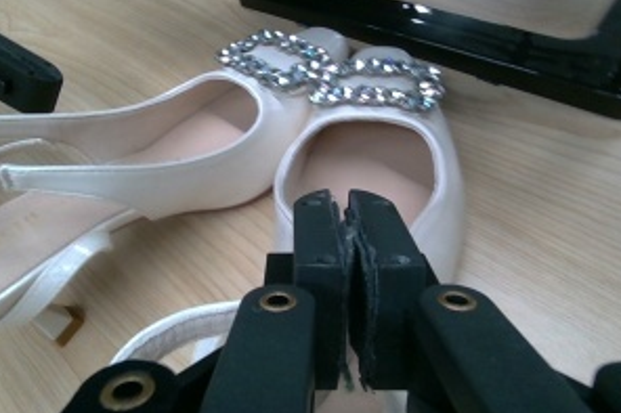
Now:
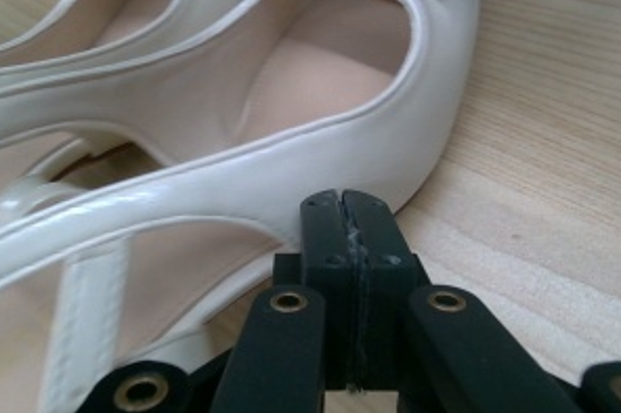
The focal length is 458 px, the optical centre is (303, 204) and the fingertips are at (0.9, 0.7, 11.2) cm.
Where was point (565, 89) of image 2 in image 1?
[540, 217]
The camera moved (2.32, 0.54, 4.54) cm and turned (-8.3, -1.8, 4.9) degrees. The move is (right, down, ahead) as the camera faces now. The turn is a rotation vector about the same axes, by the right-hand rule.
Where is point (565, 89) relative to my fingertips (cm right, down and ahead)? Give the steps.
Match in image 1: (540, 217)
Lens distortion: small
Corrected for the turn = (540, 217) rotated by (8.3, 1.8, -4.9) degrees = (558, 129)
Parallax in y = 129 − 89 = 40 px
Pixels from centre = 129 − 204 = -75 px
Depth = (focal length × move down − pixels from centre × move ahead) / parallax = (458 × 0.54 − (-75) × 4.54) / 40 = (247.32 − (-340.5)) / 40 = 587.82 / 40 = 14.7 cm
Right of the camera = (x − centre x) × depth / focal length = (565 − 303) × 14.7 / 458 = 8.4 cm
Down from the camera = (y − centre y) × depth / focal length = (89 − 204) × 14.7 / 458 = -3.7 cm
Offset = (right, down, depth) − fingertips = (8.4, -3.7, 14.7) − (0.9, 0.7, 11.2) = (7.5, -4.4, 3.5) cm
Would the fingertips close on that exact spot? no
